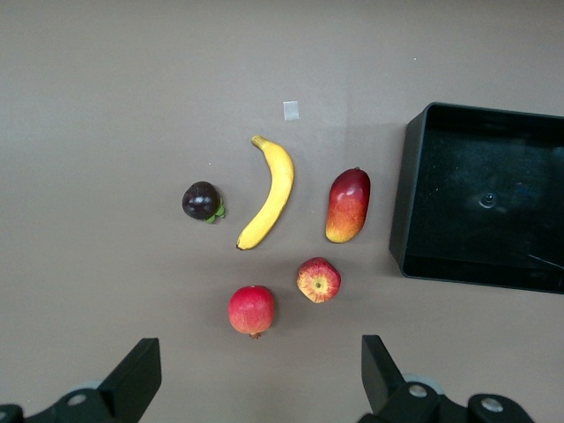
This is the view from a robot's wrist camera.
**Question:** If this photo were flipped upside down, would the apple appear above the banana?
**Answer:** yes

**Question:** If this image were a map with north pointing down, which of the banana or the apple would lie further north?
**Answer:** the apple

